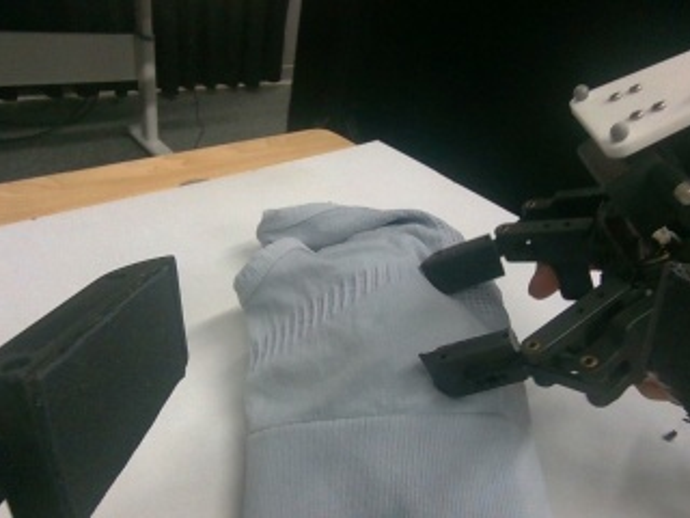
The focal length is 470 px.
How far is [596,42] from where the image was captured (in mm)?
738

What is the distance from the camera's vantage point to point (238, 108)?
7.573 feet

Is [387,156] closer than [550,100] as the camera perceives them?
Yes

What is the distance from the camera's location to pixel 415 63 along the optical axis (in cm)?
109.3

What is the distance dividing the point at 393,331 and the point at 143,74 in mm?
1720

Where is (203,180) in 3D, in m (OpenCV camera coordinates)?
(-0.145, -0.081, 0.492)

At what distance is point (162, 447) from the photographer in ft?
0.778

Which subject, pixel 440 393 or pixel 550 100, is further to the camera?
pixel 550 100

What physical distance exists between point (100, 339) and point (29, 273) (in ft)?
0.984

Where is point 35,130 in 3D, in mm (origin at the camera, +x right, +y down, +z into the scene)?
(-1114, -464, 1747)

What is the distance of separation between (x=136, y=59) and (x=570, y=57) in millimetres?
1420

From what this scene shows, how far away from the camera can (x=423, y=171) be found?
1.857 ft

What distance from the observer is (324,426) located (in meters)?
0.205

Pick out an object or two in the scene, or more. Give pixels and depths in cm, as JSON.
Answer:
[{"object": "garment", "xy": [378, 357], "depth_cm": 21.4}]

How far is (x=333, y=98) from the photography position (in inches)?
55.68

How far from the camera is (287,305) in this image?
0.818 feet

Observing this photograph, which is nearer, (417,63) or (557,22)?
(557,22)
